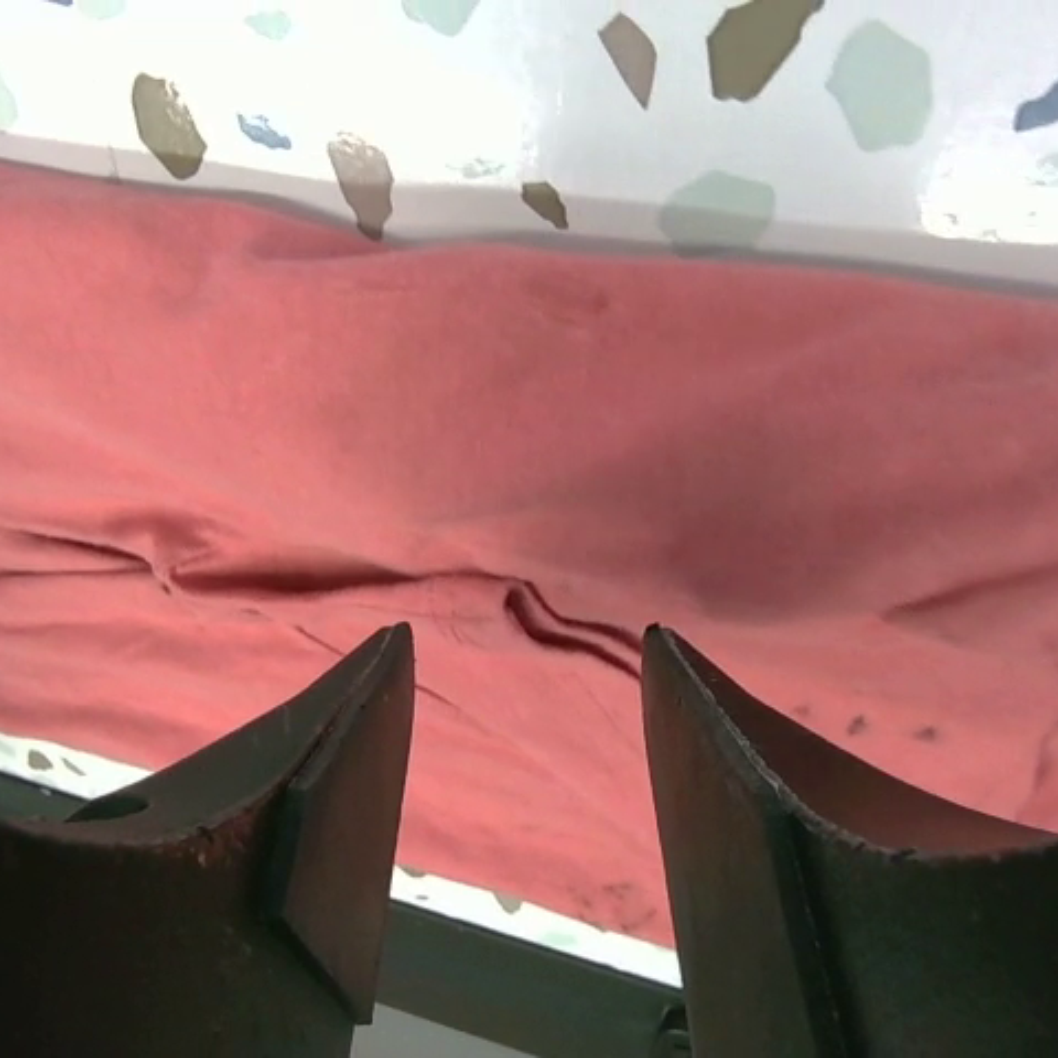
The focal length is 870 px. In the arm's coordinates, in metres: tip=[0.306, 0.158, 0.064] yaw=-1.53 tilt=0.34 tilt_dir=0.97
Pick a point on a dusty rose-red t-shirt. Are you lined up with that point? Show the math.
Dusty rose-red t-shirt: at (150, 446)
Going straight down, the gripper lands at: (565, 550)
Offset right in the picture ≈ -0.097 m
Offset up in the picture ≈ 0.003 m
Picture right, in the arm's axes = (cos(yaw), sin(yaw)) = (cos(-1.53), sin(-1.53)) = (0.041, -0.999)
Picture up, in the arm's axes = (-sin(yaw), cos(yaw)) = (0.999, 0.041)
Move = offset right · picture right + offset up · picture up = -0.097 · (0.041, -0.999) + 0.003 · (0.999, 0.041) = (-0.001, 0.097) m
New position = tip + move = (0.306, 0.158) + (-0.001, 0.097) = (0.305, 0.255) m
Distance to move = √((-0.001)² + 0.097²) = 0.097 m
Lined up (within 0.02 m)? 0.097 ≥ 0.02, so no
